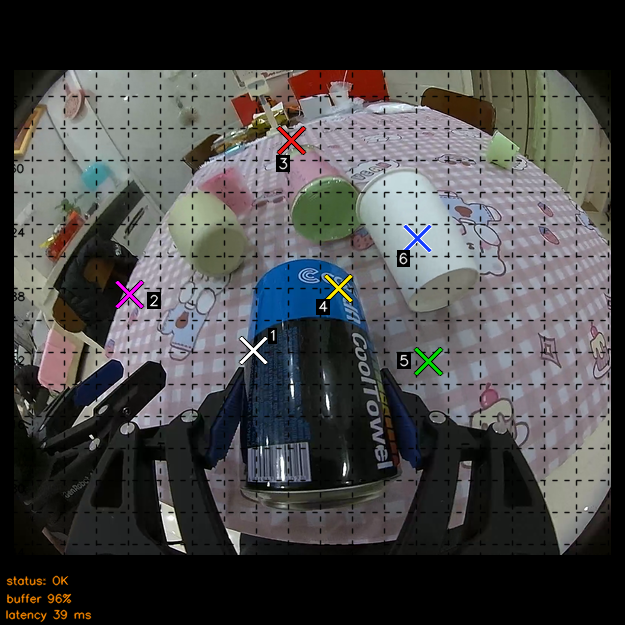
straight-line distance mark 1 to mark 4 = 1.9 in
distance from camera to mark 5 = 5.3 in
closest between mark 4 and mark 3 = mark 4
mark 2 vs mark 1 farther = mark 2
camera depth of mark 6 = 4.7 in
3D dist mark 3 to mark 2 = 20.3 in
